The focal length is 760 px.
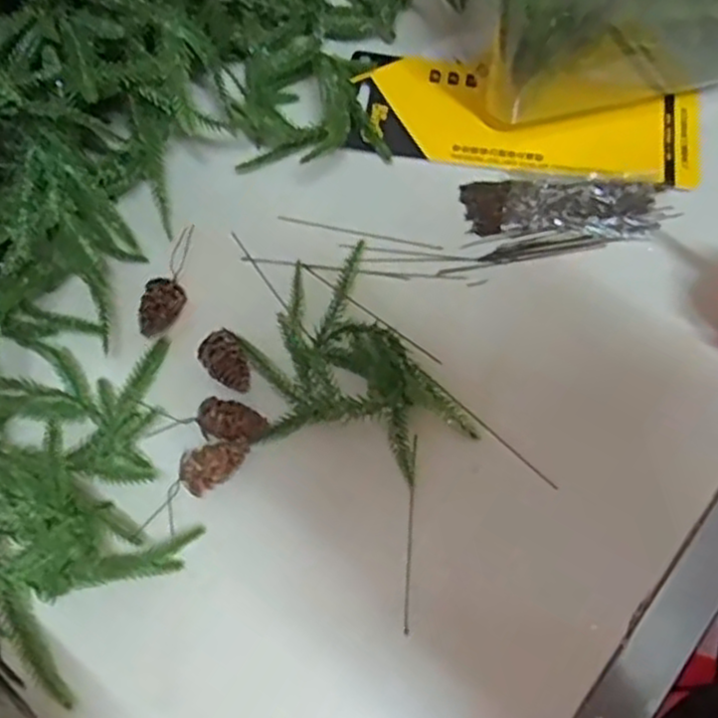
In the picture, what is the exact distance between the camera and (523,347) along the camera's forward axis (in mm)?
429

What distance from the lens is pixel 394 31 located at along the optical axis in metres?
0.50

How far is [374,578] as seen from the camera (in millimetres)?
382

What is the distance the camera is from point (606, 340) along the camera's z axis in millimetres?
433

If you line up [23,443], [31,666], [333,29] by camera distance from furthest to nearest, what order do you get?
[333,29]
[23,443]
[31,666]

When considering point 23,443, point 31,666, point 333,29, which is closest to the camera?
point 31,666

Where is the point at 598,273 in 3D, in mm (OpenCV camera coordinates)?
(140, -50, 443)

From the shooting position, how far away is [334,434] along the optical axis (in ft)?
1.33

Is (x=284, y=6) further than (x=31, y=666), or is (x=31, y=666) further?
(x=284, y=6)

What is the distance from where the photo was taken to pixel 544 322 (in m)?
0.43

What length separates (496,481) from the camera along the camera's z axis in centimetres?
39.9

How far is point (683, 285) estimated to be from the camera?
1.426 feet

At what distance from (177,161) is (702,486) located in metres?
0.36

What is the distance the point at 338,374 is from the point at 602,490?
154 millimetres

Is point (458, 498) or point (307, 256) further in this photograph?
point (307, 256)

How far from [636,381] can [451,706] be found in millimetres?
199

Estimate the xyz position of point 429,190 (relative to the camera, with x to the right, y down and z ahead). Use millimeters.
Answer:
(43, -103, 465)

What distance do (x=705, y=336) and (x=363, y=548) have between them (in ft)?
0.73

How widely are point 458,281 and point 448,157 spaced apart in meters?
0.09

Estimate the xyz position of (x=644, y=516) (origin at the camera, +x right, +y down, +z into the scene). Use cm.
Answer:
(14.8, 8.1, 39.1)

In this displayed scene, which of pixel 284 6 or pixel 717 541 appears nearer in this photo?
pixel 717 541

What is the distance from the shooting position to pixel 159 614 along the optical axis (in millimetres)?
376

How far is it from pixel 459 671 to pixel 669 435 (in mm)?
168
